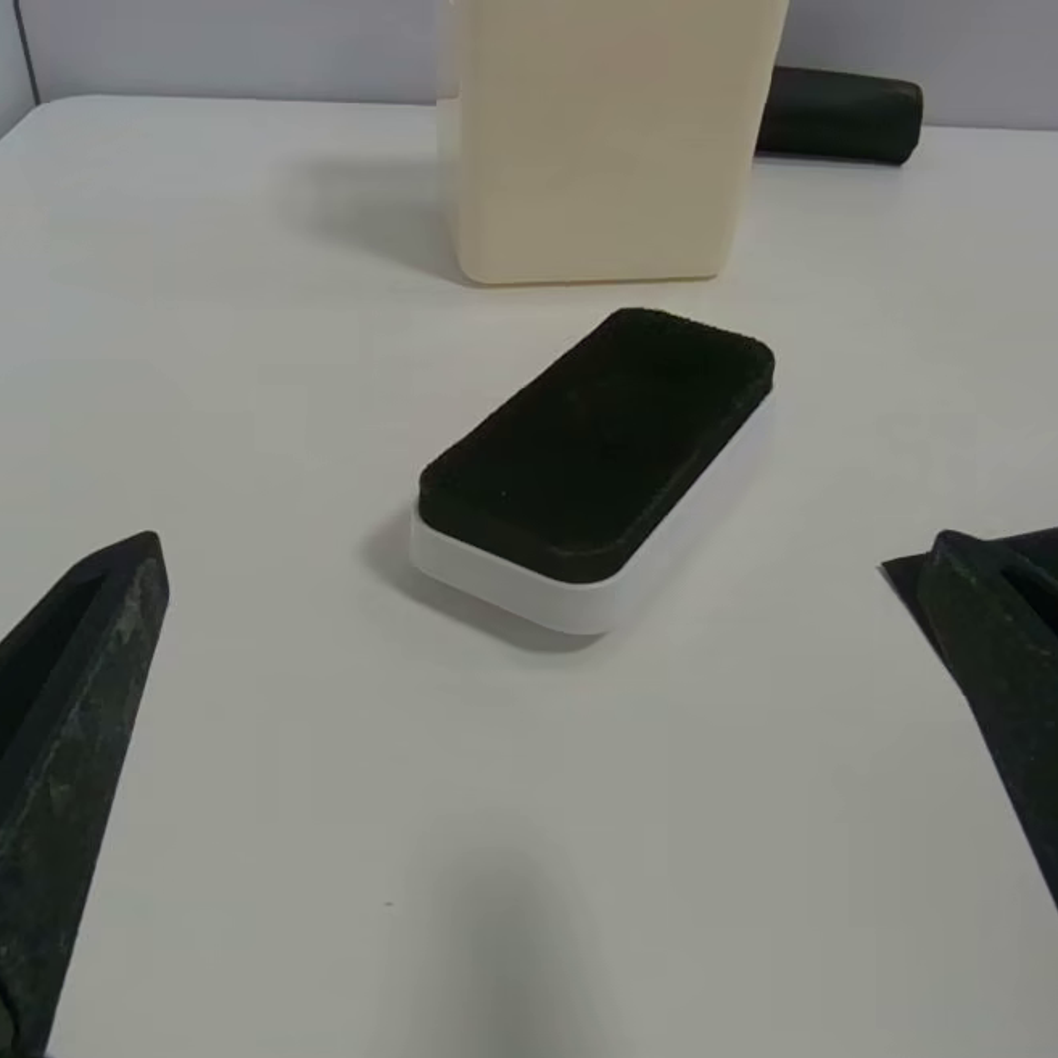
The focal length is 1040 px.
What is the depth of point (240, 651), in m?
0.254
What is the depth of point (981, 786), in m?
0.227
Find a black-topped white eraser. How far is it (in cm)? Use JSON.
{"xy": [586, 480], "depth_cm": 25.8}
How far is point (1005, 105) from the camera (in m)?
0.574
